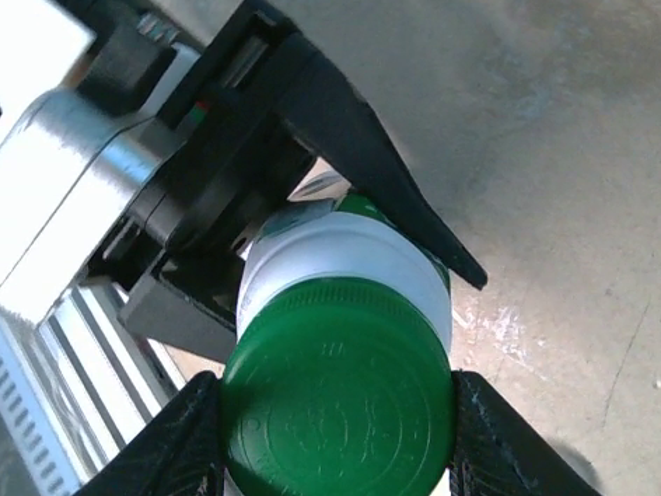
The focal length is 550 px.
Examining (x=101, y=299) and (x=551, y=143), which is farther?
(x=101, y=299)

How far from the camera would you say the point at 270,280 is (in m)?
0.117

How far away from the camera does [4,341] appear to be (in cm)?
41.3

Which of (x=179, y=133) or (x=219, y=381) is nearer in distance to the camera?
(x=219, y=381)

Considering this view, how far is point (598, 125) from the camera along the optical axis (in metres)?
0.252

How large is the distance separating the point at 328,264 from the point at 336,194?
0.044 metres

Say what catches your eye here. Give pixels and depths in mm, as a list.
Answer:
- dark green cap (339, 418): 92 mm

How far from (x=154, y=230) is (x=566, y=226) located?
0.631ft

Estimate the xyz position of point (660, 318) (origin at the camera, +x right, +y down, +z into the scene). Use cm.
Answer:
(14.6, 3.1, 24.4)

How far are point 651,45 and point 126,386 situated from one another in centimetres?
35.9

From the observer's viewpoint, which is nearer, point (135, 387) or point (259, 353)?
point (259, 353)

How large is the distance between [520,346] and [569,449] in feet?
0.166

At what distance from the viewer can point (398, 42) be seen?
0.290m

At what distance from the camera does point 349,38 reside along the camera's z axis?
0.301 m

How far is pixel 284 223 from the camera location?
145 millimetres

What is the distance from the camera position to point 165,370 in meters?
0.358

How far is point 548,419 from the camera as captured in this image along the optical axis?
264mm

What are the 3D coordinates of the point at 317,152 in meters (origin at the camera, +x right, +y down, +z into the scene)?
(-0.004, -0.026, 0.149)
